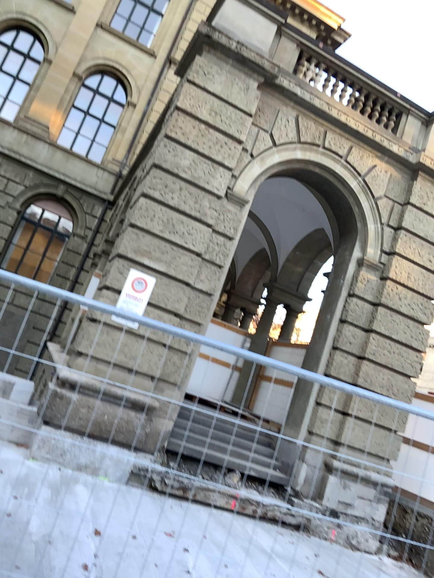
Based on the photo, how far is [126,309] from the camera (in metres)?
2.27

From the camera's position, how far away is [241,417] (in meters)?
2.28

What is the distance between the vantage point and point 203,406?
2260 millimetres

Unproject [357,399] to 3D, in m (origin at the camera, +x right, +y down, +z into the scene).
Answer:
(0.68, 0.57, 2.34)

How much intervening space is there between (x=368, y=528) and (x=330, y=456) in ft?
1.22

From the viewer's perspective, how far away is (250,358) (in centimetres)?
226

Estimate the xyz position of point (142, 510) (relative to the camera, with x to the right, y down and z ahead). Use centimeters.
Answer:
(-33, 102, 217)

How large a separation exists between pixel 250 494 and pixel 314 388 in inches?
22.4

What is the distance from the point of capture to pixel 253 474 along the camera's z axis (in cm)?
223

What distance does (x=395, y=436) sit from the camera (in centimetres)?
237

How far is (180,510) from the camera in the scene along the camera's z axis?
2191mm

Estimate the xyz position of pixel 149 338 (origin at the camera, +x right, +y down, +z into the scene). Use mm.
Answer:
(-314, 261, 2260)

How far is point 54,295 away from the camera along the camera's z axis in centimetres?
222

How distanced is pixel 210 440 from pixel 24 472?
810mm

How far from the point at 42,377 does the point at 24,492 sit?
489 millimetres

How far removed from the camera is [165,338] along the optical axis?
7.41ft
